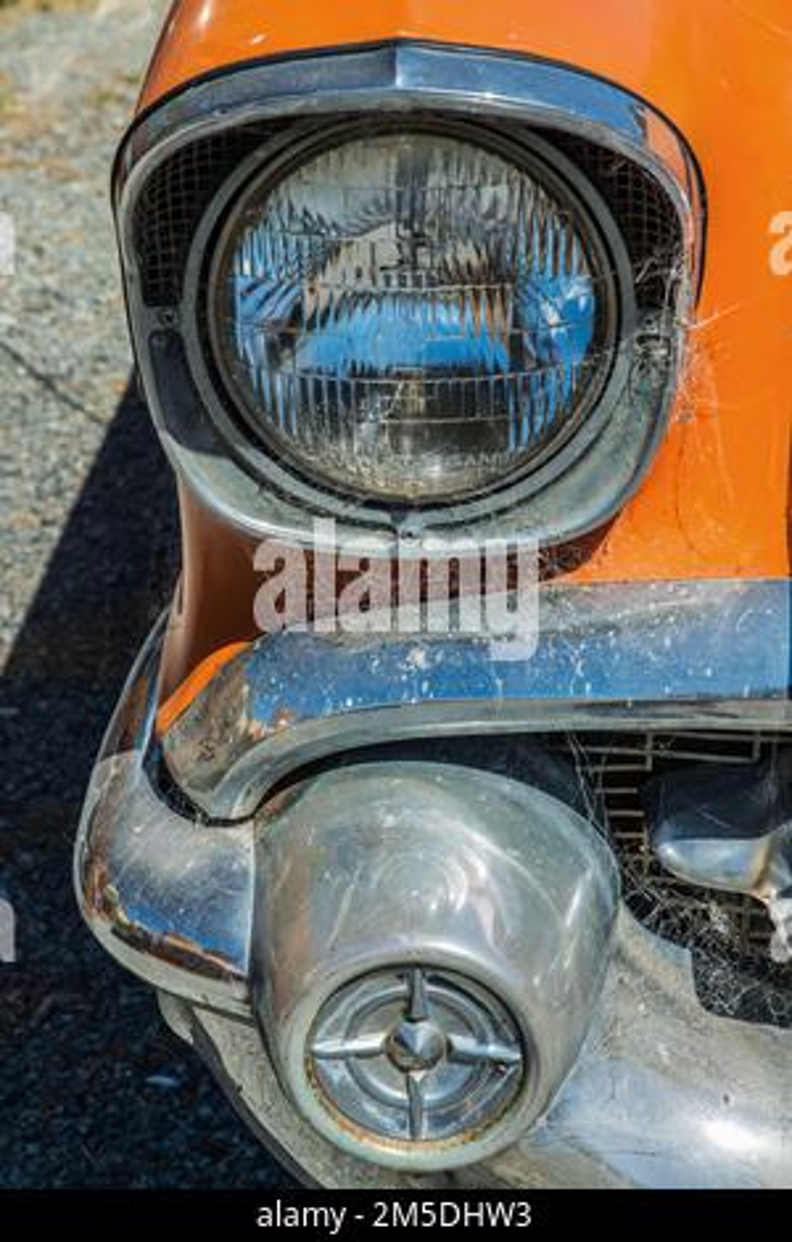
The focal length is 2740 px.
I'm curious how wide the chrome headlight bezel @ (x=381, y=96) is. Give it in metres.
roughly 0.241 metres
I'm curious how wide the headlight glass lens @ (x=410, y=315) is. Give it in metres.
roughly 0.174 metres
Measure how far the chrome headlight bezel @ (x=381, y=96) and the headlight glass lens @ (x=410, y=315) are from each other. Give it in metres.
roughly 0.111 metres
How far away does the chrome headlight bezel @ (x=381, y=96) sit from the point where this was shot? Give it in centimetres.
roughly 110.5 centimetres
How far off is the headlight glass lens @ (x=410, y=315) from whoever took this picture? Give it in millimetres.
roughly 1181 millimetres
